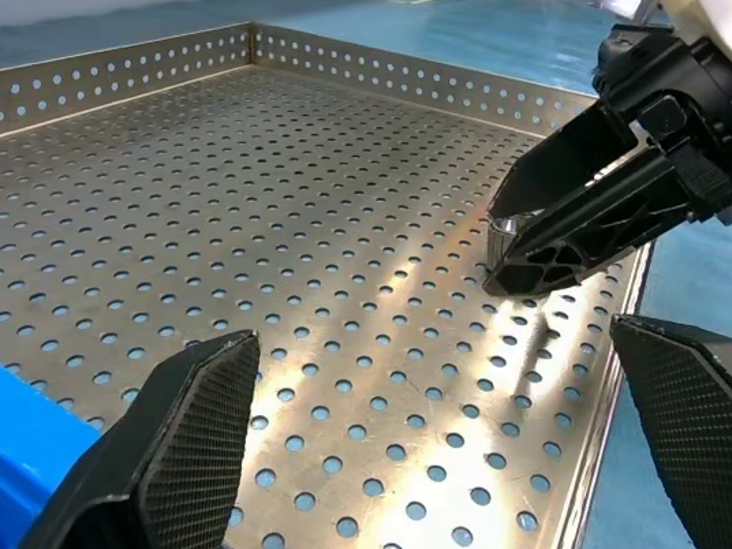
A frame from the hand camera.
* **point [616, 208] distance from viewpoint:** 0.186 meters
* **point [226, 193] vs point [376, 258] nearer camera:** point [376, 258]
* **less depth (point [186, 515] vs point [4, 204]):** point [186, 515]
